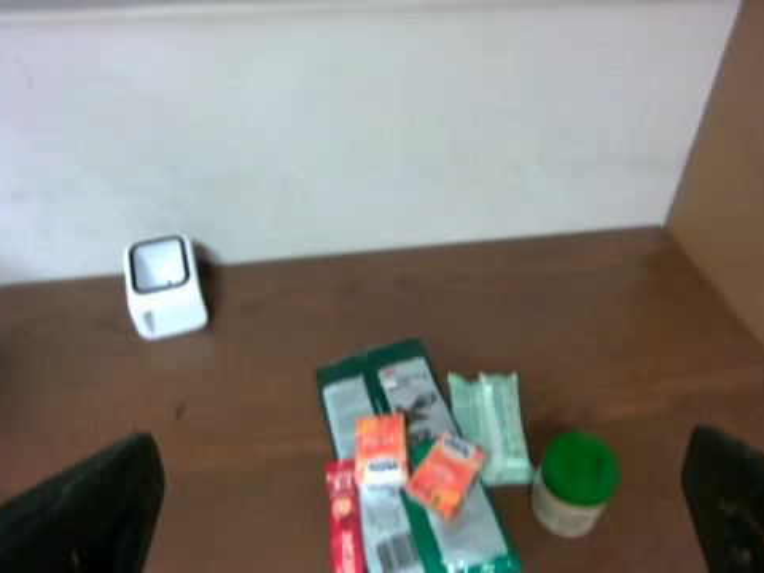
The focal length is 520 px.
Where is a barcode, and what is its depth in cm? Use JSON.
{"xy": [392, 548], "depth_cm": 48.2}
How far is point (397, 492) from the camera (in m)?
0.520
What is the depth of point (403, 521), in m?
0.500
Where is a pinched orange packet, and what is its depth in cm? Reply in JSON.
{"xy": [444, 475], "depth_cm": 50.2}
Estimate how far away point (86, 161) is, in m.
0.670
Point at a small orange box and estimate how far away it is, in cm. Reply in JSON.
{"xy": [381, 452], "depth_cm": 52.5}
